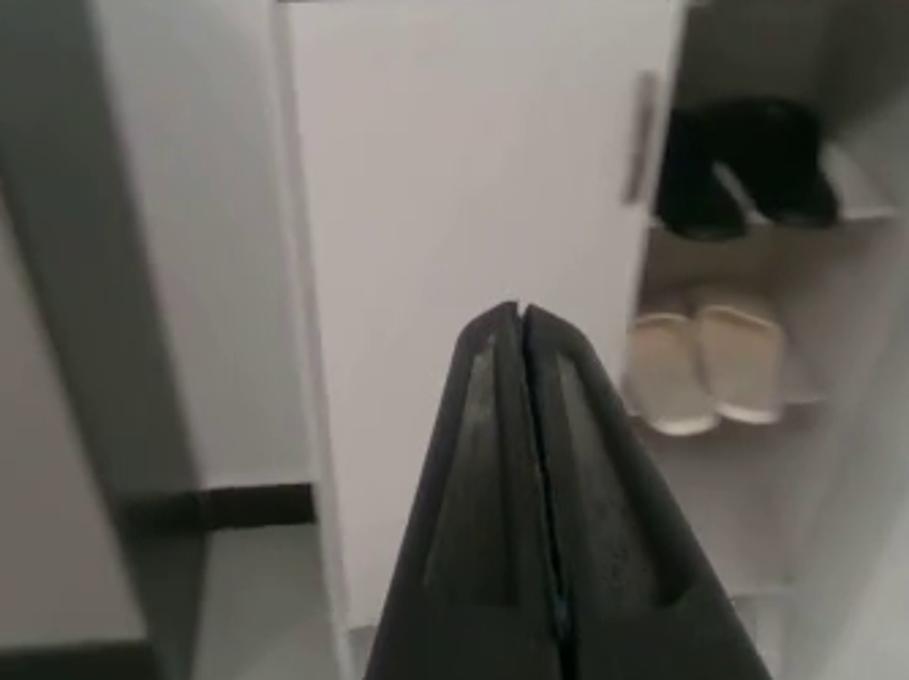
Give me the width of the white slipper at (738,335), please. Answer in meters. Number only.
0.083
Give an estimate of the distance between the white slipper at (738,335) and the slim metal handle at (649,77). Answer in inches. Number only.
16.1
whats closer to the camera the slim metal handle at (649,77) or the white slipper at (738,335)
slim metal handle
